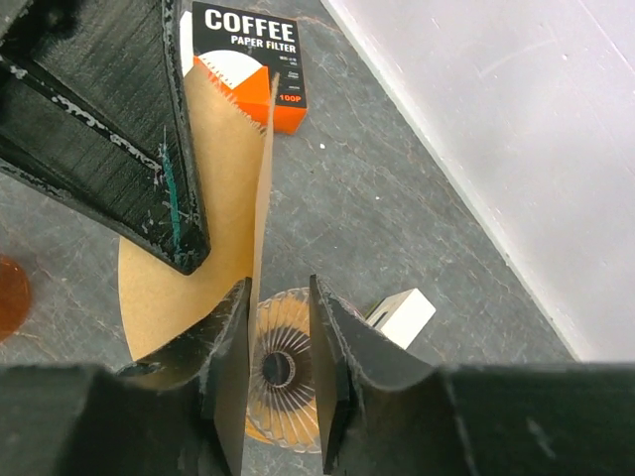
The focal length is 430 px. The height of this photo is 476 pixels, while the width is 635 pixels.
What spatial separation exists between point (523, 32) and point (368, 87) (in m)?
0.203

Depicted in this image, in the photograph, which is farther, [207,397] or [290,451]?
[290,451]

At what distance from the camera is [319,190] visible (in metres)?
0.535

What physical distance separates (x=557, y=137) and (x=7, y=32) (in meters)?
0.559

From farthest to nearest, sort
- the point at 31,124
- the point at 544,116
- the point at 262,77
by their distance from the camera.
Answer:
the point at 544,116 > the point at 262,77 > the point at 31,124

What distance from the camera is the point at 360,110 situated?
60.3 cm

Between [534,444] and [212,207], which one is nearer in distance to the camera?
[534,444]

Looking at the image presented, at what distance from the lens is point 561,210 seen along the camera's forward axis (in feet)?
1.834

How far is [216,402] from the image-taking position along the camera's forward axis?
7.1 cm

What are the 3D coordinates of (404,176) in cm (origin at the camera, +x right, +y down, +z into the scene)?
(11.7, -8.5, 59.7)

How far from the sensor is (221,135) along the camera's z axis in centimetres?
12.7

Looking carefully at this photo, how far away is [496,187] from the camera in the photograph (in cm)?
61.0

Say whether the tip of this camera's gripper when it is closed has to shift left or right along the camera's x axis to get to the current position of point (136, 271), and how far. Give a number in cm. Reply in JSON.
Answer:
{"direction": "left", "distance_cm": 4.5}

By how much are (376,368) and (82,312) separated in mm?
394

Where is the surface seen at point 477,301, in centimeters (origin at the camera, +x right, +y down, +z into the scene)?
(20.9, 8.4, 57.9)

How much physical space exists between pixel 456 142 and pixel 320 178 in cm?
21.7

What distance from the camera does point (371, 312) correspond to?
0.503m

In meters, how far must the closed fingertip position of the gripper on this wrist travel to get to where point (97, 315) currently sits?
0.318

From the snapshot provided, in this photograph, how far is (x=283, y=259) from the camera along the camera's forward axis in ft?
1.599

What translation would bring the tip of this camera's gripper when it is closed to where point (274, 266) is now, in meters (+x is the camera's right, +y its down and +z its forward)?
(-0.036, 0.015, 0.332)

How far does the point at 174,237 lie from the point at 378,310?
0.373 m

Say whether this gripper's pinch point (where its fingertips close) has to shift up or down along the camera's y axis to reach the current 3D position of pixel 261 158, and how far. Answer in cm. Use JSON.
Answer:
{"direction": "up", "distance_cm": 4.3}

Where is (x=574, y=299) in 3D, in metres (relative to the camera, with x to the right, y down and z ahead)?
(0.346, 0.084, 0.601)

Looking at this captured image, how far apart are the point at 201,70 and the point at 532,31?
0.491m

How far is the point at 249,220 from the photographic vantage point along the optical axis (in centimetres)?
14.4

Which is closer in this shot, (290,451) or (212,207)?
(212,207)

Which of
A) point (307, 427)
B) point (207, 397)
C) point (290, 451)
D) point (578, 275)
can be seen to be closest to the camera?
point (207, 397)
